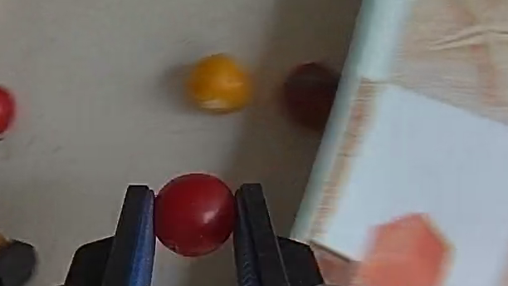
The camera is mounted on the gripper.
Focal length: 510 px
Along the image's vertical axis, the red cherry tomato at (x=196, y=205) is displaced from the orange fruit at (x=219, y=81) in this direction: down.
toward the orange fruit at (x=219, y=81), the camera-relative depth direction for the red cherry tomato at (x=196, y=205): farther
